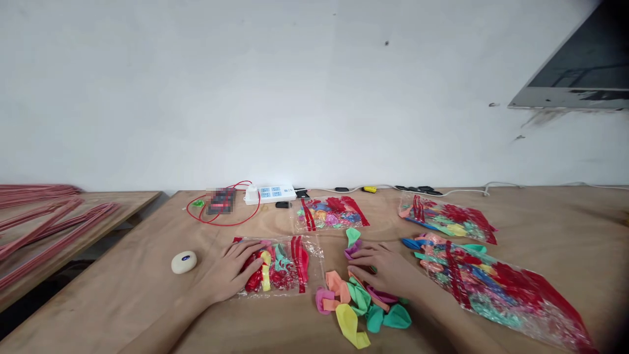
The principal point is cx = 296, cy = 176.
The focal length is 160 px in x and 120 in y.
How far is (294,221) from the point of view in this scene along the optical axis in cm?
49.3

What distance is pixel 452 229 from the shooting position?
1.530 feet

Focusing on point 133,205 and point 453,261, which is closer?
point 453,261

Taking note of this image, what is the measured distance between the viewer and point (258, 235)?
0.454 m

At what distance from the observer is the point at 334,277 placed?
1.143ft

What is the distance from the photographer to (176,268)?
0.354 meters

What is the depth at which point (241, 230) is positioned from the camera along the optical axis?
476mm

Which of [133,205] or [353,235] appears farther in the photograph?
[133,205]

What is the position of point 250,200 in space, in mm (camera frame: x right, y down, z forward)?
(-169, 116, 569)

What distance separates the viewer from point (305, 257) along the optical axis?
1.257 ft

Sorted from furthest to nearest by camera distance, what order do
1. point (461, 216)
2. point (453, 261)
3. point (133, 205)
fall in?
1. point (133, 205)
2. point (461, 216)
3. point (453, 261)

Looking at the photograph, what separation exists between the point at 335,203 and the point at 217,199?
44.2cm

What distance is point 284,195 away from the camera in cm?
59.6

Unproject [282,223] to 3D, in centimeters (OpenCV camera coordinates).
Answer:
(-4.4, 19.7, 49.6)

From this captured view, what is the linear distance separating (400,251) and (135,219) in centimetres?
114.0

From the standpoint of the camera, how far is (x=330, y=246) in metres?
0.424

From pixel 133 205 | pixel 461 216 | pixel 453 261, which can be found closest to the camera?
pixel 453 261

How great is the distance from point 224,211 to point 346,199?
1.477 ft

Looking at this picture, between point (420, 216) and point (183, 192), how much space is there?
881mm

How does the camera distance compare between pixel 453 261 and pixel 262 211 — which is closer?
pixel 453 261

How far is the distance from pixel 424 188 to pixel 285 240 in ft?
2.251

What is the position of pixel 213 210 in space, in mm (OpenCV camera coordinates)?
(-294, 158, 554)

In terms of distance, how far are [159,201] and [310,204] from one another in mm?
713
